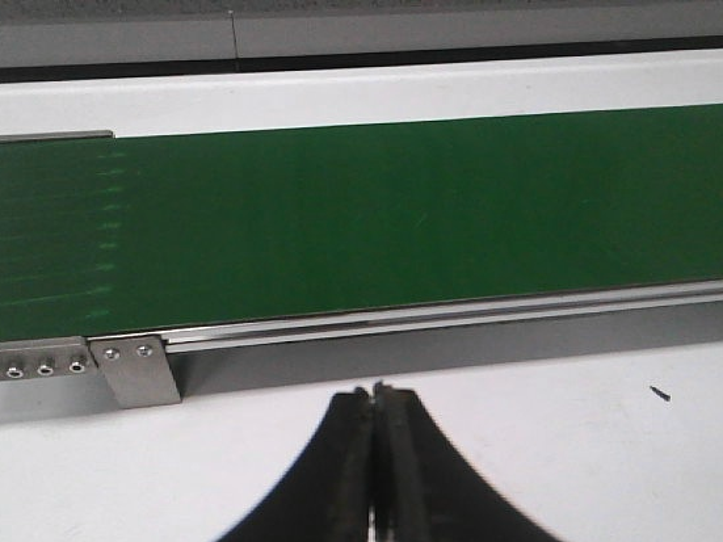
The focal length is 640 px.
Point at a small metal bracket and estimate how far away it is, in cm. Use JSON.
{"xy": [134, 366], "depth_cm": 33.8}
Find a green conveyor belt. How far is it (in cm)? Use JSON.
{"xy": [108, 235], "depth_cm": 35.9}
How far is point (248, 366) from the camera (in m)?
0.393
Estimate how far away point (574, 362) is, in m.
0.410
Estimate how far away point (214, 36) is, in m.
0.553
